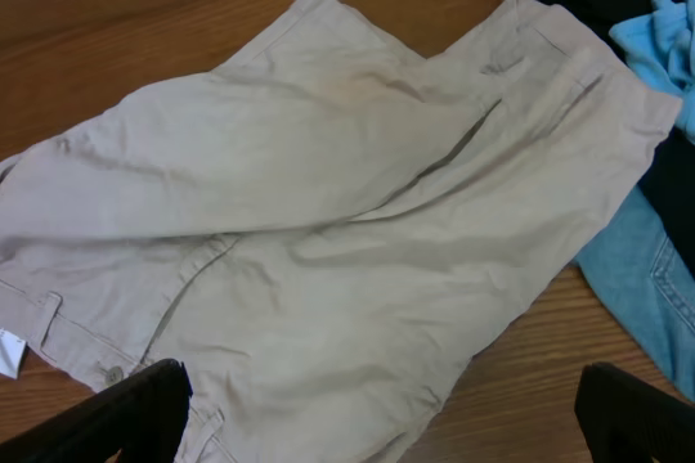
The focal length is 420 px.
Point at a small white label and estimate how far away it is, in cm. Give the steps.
Pixel: (9, 346)
Endpoints: (1, 372), (11, 334)
Span in pixels = sqrt((11 - 1)^2 + (372 - 334)^2) = 39 px
Physical span: about 3.6 cm
Distance = focal length * physical span / span in pixels = 420 * 3.6 / 39 = 38.8 cm
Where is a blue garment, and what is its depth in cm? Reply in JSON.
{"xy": [631, 263], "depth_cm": 34.3}
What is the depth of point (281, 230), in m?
0.396
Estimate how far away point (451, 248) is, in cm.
37.6
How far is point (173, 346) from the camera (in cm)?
38.1
